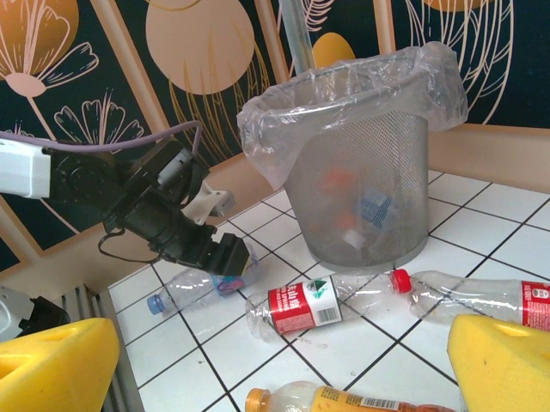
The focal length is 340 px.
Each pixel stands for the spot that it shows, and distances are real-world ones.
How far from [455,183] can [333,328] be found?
1.365 feet

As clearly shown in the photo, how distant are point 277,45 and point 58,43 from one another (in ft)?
1.587

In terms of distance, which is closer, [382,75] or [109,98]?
[382,75]

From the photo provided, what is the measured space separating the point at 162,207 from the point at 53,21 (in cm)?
46.7

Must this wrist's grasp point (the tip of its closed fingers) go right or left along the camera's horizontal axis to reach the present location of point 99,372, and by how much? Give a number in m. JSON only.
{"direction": "left", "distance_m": 0.046}

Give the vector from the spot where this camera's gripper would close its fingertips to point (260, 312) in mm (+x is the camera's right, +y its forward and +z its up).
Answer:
(-21, 365, -104)

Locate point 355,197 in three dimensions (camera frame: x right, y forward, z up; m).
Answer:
(0.107, 0.451, 0.016)

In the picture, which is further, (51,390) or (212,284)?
(212,284)

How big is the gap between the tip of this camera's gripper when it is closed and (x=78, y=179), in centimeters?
34.7

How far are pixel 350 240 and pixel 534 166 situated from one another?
0.367 meters

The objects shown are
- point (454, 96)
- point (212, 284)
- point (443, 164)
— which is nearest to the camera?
point (454, 96)

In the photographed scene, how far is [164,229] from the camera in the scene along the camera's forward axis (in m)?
0.428

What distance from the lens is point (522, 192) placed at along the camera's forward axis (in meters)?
0.596

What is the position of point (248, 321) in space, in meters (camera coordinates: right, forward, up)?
(-0.036, 0.465, -0.153)

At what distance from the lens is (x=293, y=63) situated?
2.944ft

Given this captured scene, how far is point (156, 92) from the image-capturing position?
2.416ft

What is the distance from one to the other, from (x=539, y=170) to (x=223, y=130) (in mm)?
652

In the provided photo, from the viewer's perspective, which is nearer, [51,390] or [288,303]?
[51,390]

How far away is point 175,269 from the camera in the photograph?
0.701m

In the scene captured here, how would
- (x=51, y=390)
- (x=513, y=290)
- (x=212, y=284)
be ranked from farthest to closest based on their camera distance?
(x=212, y=284) → (x=513, y=290) → (x=51, y=390)

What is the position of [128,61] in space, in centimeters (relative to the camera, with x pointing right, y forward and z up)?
(-30.0, 69.1, 30.5)

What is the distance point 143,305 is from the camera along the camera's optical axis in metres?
0.630

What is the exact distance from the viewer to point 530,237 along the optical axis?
50.3cm

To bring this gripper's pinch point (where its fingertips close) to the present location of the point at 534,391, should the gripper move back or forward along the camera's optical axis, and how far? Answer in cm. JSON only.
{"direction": "back", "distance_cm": 3.0}

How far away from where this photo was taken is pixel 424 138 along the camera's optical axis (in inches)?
17.31

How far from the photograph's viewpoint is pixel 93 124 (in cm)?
68.6

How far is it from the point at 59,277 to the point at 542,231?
0.903 metres
